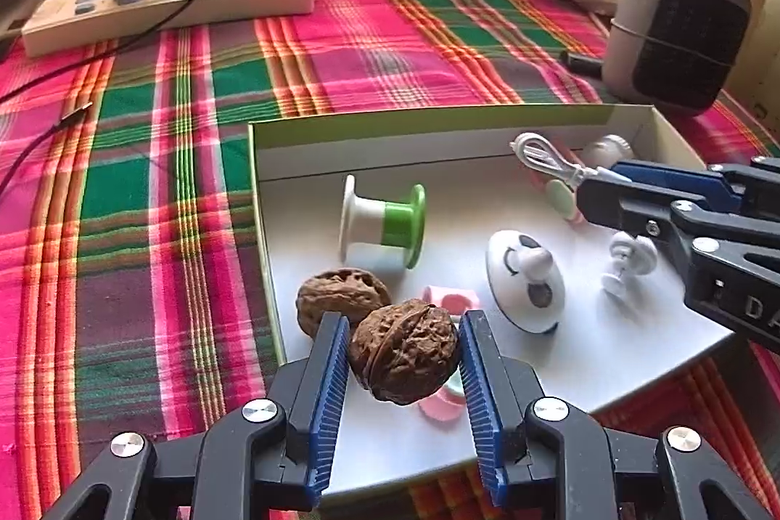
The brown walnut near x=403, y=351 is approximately three centimetres in width.
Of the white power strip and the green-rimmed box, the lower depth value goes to the green-rimmed box.
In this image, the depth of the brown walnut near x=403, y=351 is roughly ten centimetres.
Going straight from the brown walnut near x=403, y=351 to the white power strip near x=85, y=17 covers thirty-four centimetres.
